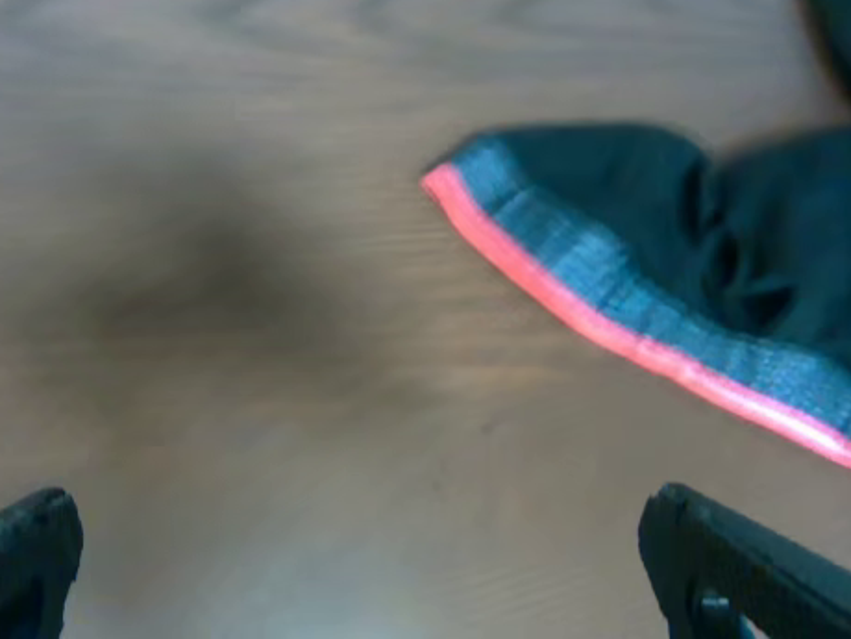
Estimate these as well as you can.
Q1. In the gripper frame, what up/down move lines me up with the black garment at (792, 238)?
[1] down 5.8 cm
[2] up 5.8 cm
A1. [1] down 5.8 cm

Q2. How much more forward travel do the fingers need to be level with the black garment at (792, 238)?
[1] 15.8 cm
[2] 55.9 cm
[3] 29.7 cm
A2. [3] 29.7 cm

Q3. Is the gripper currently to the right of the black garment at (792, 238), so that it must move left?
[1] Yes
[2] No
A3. [2] No

